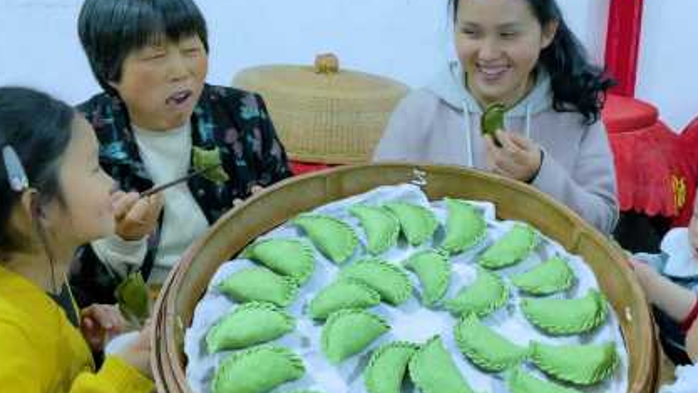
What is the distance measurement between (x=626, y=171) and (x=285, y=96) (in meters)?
1.12

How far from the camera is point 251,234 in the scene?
46.6 inches

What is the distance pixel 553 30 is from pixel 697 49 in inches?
69.7

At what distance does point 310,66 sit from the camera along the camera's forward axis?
2791mm

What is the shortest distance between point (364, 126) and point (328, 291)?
4.14 feet

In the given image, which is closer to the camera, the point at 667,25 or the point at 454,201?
the point at 454,201

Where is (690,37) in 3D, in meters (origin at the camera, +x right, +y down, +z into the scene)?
(1.31, -0.61, 2.93)

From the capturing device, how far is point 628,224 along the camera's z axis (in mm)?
2588

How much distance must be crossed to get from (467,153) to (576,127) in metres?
0.23

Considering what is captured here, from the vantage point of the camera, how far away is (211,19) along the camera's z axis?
2873mm

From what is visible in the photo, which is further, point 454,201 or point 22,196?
point 454,201

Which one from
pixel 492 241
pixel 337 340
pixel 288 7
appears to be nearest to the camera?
pixel 337 340

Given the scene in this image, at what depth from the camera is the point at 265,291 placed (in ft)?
3.47

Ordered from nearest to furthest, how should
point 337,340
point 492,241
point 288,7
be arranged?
point 337,340
point 492,241
point 288,7

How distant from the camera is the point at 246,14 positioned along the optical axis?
2878mm

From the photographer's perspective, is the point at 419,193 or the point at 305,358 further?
the point at 419,193

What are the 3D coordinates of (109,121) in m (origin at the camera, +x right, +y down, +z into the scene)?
(-0.44, -0.14, 1.49)

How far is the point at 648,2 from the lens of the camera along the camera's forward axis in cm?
289

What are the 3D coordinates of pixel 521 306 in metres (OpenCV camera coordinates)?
(0.24, 0.15, 1.06)

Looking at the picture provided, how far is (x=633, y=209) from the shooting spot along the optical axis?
99.3 inches

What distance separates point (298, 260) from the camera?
1.12 metres

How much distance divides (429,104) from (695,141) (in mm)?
1534

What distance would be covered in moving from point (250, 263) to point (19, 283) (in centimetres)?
30
